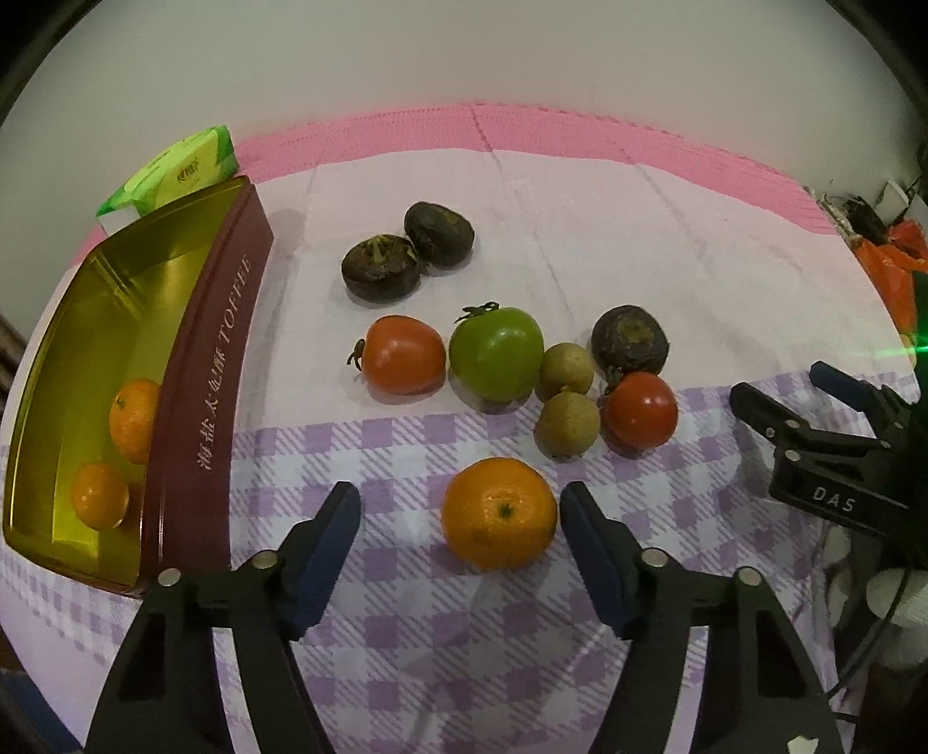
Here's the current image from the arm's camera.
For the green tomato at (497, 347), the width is 1.4 inches.
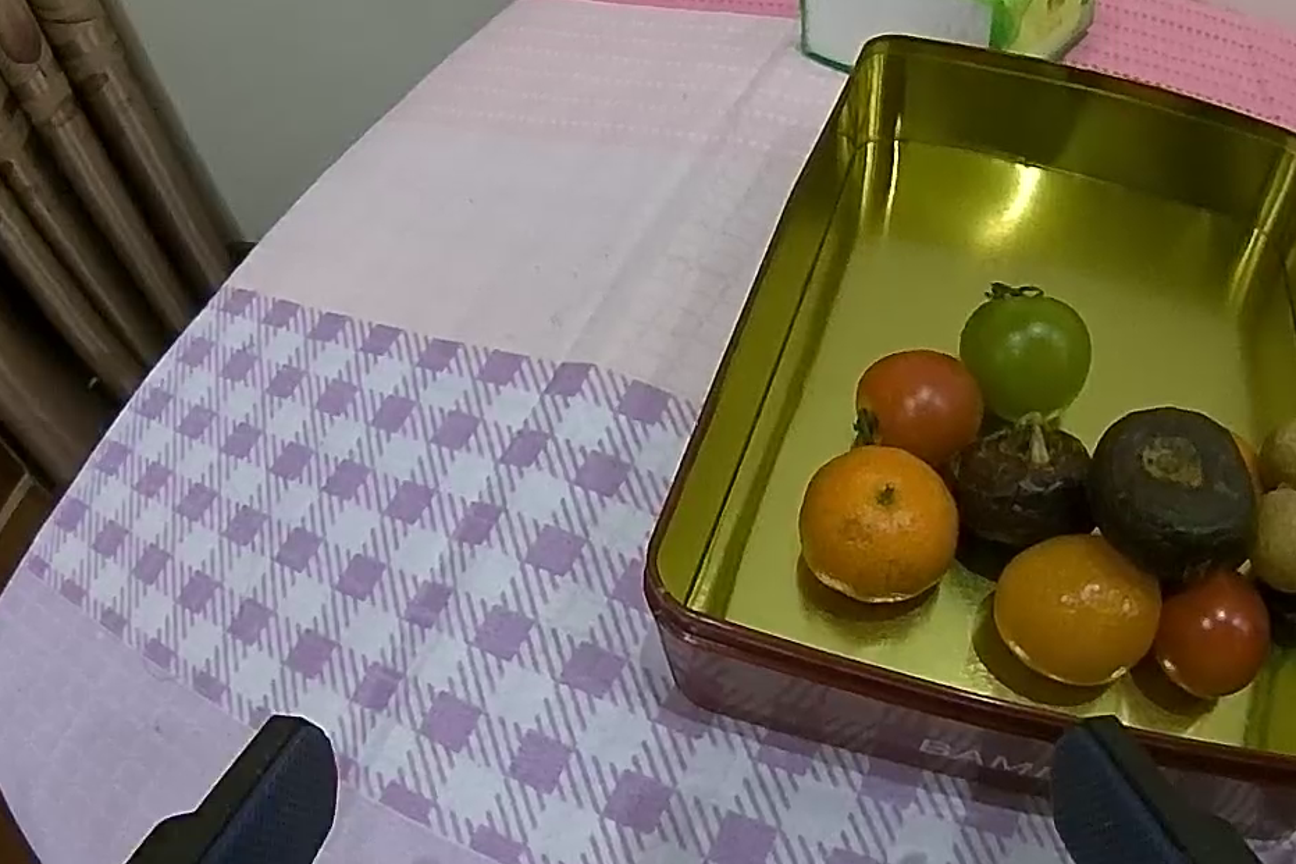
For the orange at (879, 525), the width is 1.5 inches.
